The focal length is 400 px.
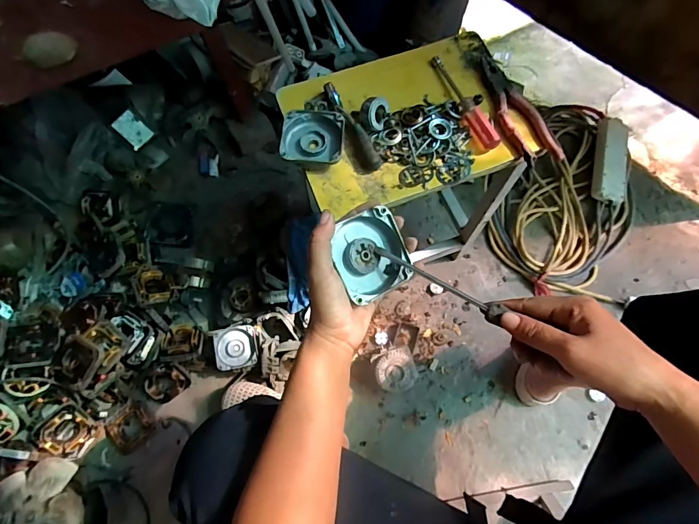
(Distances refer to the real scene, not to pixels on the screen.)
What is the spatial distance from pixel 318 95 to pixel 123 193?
0.71 metres

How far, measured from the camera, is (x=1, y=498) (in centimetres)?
72.6

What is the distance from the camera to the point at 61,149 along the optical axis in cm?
98.5

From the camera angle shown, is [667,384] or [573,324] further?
[573,324]

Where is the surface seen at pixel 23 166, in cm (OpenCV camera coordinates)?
(-78.0, -22.8, 96.2)

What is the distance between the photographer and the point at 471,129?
55.7 centimetres

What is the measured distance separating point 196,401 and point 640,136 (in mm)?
1359

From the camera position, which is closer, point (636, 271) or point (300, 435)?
point (300, 435)

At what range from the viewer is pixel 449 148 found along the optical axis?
550 mm

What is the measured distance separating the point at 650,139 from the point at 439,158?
946 mm

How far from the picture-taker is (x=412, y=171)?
1.785 feet

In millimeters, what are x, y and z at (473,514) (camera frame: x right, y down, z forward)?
(140, 286, 455)

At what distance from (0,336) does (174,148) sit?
58.3cm

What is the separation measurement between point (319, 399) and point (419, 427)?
54.8 cm

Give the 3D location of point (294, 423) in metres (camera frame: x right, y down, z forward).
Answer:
(-0.048, 0.140, 0.347)

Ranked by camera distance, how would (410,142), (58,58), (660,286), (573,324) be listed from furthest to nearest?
(660,286)
(410,142)
(58,58)
(573,324)

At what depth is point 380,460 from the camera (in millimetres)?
810

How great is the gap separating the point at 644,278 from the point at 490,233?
365mm

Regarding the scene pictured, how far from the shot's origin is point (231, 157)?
1.07 meters

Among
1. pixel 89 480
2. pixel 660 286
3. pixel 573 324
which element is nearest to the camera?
pixel 573 324

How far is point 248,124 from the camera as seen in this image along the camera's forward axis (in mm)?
1030

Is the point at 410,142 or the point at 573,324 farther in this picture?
the point at 410,142

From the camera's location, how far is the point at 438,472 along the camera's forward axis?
800mm
